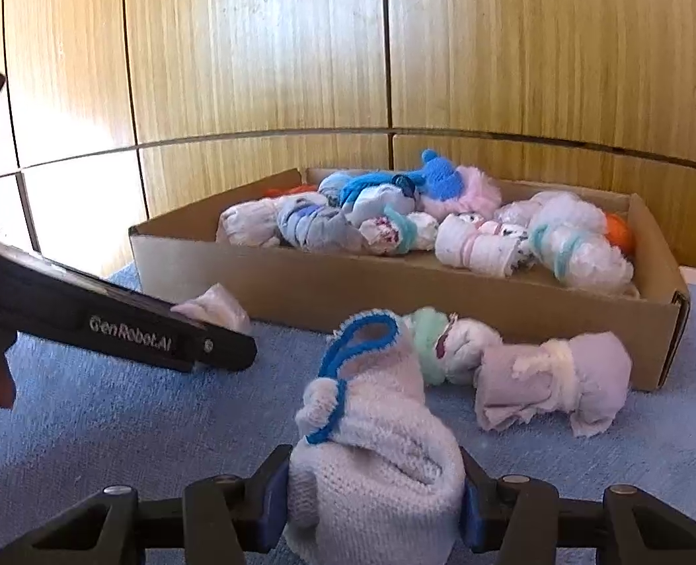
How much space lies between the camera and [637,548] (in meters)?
0.06

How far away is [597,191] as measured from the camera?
32.7 centimetres

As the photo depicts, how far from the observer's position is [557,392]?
0.16 meters

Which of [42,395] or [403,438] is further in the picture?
[42,395]

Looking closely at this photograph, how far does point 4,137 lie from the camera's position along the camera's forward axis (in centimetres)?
64.1

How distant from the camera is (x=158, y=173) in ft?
1.72

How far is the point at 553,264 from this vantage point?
24.7 cm

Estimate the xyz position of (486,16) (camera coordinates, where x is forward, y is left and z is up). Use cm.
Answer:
(32.2, -9.9, 20.5)

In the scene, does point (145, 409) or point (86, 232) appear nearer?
point (145, 409)

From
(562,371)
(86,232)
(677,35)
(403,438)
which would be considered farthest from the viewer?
(86,232)

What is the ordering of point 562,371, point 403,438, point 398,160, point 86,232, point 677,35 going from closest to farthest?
point 403,438, point 562,371, point 677,35, point 398,160, point 86,232

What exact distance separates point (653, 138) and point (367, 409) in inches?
12.65

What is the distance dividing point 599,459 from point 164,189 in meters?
0.51

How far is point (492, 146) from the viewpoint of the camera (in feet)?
1.18

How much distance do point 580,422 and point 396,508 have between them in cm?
10.3

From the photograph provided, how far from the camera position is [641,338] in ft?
0.57

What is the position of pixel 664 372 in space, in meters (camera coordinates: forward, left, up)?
(0.180, -0.138, -0.036)

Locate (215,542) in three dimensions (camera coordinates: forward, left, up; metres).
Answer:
(0.066, 0.021, -0.039)

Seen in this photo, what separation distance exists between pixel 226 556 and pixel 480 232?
0.823 feet

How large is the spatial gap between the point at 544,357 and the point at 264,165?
0.36 metres

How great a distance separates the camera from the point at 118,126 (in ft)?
1.72

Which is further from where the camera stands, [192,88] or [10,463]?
[192,88]
